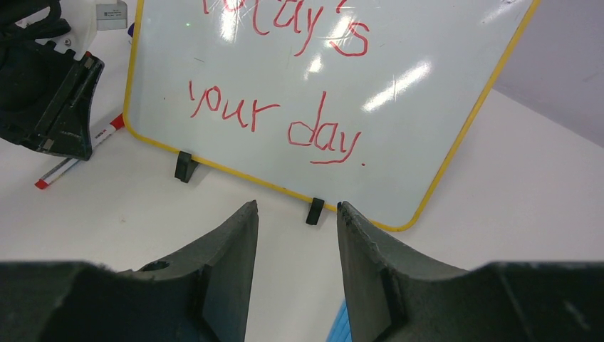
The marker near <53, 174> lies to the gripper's left.
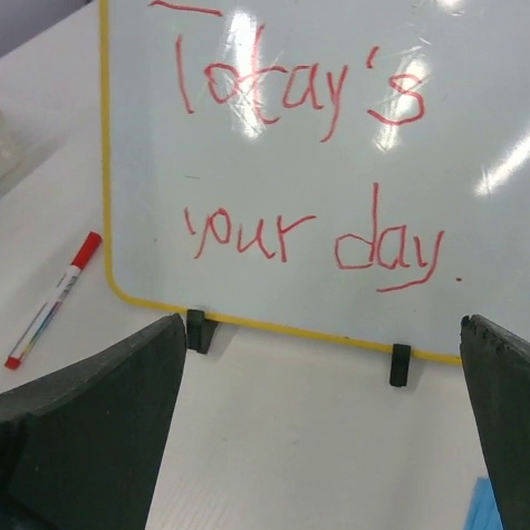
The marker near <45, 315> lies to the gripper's left.
